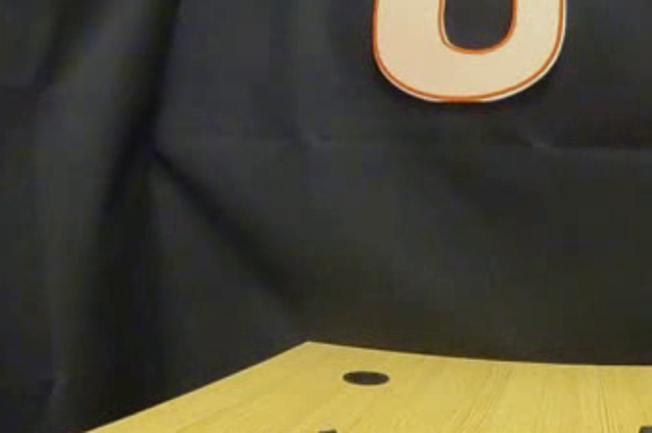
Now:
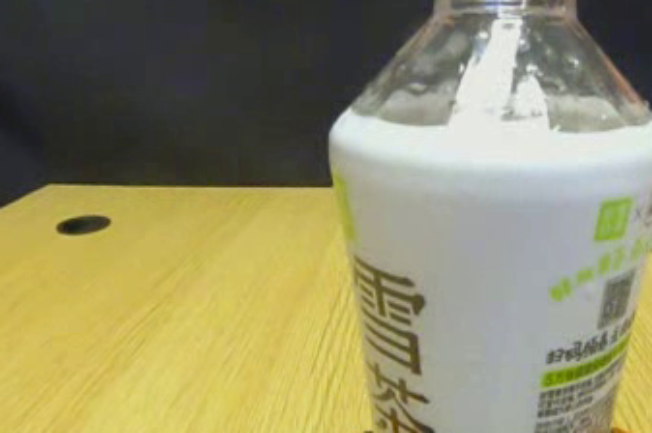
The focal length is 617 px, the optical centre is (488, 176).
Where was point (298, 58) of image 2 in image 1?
[540, 263]
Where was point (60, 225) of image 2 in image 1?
[345, 375]
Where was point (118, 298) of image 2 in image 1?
out of view
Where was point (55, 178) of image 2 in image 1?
[313, 337]
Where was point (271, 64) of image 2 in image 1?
[525, 264]
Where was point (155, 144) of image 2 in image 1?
[415, 318]
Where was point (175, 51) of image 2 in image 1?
[443, 245]
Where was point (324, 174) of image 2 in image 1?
[558, 353]
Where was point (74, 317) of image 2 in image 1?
out of view
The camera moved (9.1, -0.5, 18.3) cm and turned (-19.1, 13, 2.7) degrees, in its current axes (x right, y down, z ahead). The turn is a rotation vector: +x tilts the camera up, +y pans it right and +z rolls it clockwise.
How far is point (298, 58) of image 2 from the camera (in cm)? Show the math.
Match in image 1: (540, 263)
Lens distortion: too large to triangulate
Estimated depth ~ 60.5 cm
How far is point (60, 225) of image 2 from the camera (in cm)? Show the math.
Match in image 1: (345, 375)
Lens distortion: too large to triangulate
Estimated depth ~ 49.3 cm
